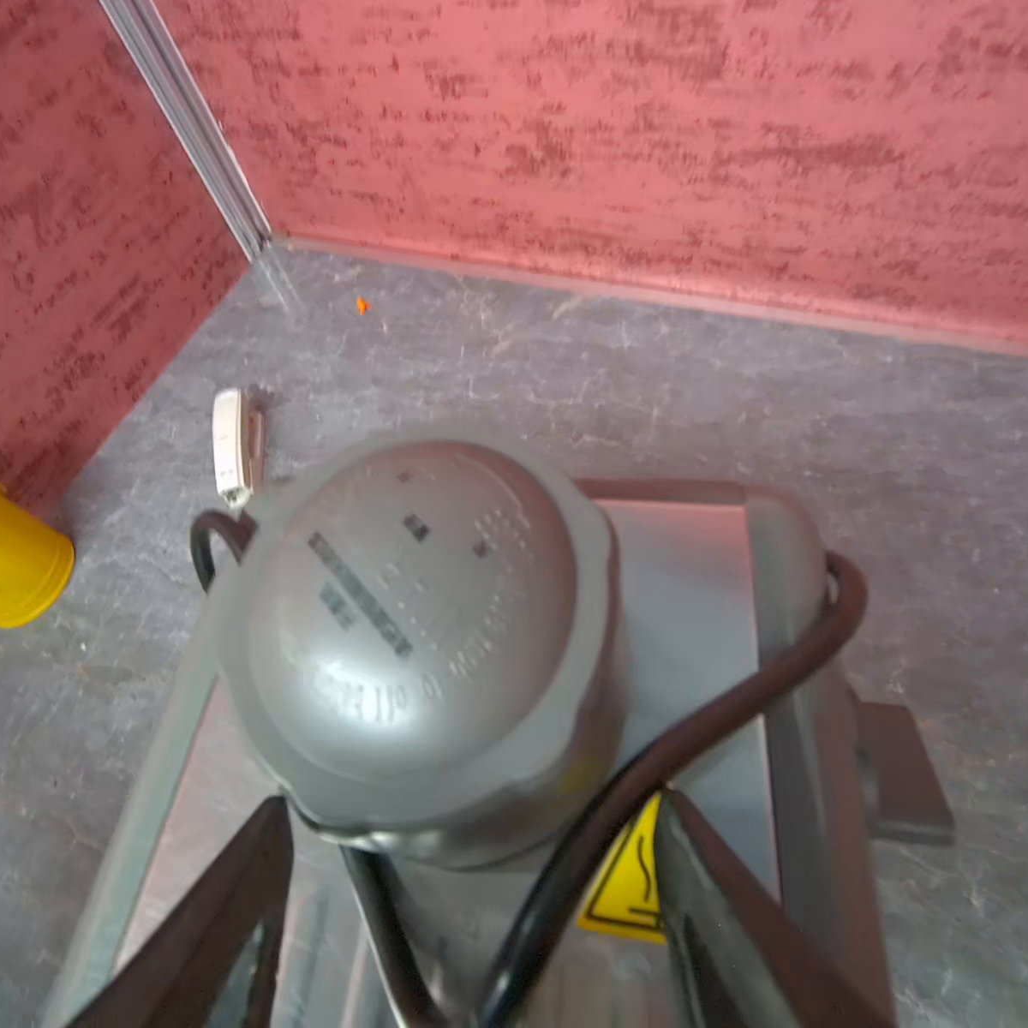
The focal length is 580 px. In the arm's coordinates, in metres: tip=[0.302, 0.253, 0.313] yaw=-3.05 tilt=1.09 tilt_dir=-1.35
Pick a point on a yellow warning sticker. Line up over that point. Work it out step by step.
Yellow warning sticker: pixel (620, 911)
Where the gripper would land: (467, 832)
Offset right in the picture ~ 0.022 m
Offset up in the picture ~ -0.010 m
Picture right, in the arm's axes = (cos(yaw), sin(yaw)) = (cos(-3.05), sin(-3.05)) = (-0.996, -0.091)
Picture up, in the arm's axes = (-sin(yaw), cos(yaw)) = (0.091, -0.996)
Move = offset right * picture right + offset up * picture up = 0.022 * (-0.996, -0.091) + (-0.010) * (0.091, -0.996) = (-0.023, 0.008) m
Target = tip + move = (0.302, 0.253) + (-0.023, 0.008) = (0.279, 0.261) m
Distance to move = sqrt((-0.023)**2 + 0.008**2) = 0.024 m
Lined up before the move (within 0.02 m)? 0.024 >= 0.02, so no
